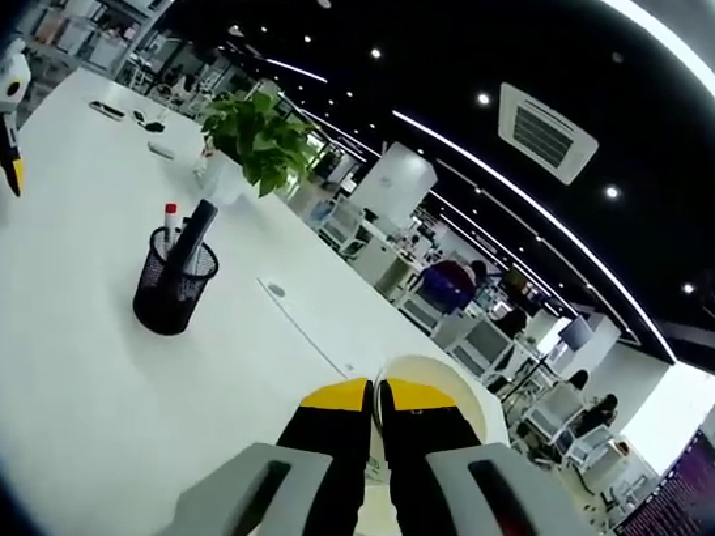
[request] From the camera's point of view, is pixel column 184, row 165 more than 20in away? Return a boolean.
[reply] true
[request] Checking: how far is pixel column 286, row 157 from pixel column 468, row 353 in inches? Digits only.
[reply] 93.3
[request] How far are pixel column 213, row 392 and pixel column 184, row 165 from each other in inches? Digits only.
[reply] 31.3
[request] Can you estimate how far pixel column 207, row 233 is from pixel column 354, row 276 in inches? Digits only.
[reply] 24.6
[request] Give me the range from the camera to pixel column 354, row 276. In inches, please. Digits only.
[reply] 41.8
